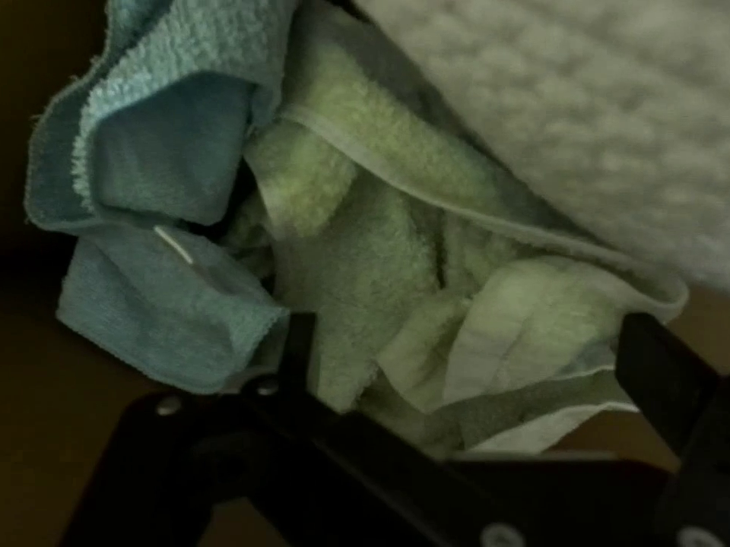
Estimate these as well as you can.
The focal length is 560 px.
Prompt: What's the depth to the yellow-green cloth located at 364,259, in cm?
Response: ~21.0 centimetres

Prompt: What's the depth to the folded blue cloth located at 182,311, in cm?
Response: ~22.3 centimetres

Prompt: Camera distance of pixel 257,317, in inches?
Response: ~7.6 inches

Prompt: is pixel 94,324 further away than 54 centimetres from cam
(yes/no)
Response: no

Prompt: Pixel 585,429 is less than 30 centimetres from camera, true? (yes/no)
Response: yes

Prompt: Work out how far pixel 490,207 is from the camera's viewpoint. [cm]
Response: ~18.1 centimetres

